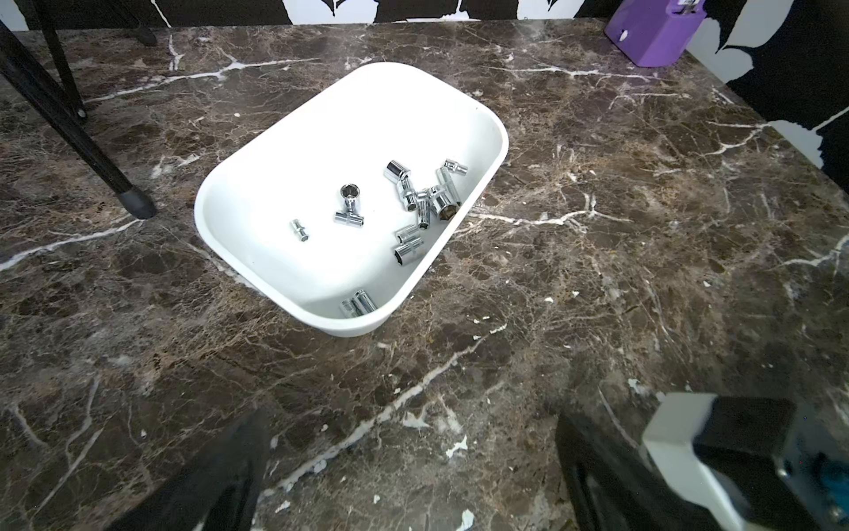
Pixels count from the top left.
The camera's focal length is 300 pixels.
[request] The gripper tips — how far from the white storage box at column 321, row 147? Answer in cm. No need to be exact. Leave out the unit.
[reply] 26
